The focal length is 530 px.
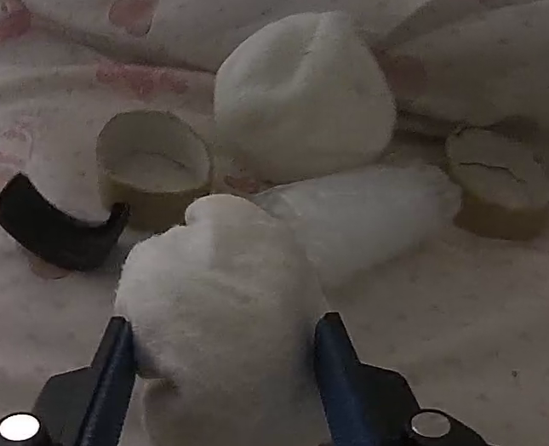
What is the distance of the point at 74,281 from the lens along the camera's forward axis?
0.566 feet

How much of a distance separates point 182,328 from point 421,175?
4.28 inches

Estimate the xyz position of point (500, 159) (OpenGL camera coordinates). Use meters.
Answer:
(0.094, 0.025, -0.202)

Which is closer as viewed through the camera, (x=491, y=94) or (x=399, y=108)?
(x=491, y=94)

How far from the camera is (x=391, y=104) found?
194 mm

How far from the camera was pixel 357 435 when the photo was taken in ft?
0.268

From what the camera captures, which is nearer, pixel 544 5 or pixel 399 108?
pixel 544 5

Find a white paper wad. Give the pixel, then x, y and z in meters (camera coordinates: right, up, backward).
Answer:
(226, 358), at (-0.010, -0.029, -0.108)

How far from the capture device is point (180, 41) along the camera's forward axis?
0.782 ft

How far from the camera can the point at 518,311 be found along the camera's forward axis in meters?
0.163

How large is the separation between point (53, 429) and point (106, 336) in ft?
0.101

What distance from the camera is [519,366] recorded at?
0.490 ft

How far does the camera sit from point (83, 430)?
7.8 centimetres

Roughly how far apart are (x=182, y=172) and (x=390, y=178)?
0.245ft

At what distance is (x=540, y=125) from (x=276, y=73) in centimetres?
11.7

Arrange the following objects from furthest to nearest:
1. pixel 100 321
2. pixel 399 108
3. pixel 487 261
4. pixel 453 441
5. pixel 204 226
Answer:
pixel 399 108 → pixel 487 261 → pixel 100 321 → pixel 204 226 → pixel 453 441

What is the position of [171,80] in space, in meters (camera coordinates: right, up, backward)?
(-0.050, 0.069, -0.245)

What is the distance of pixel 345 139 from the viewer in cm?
18.3
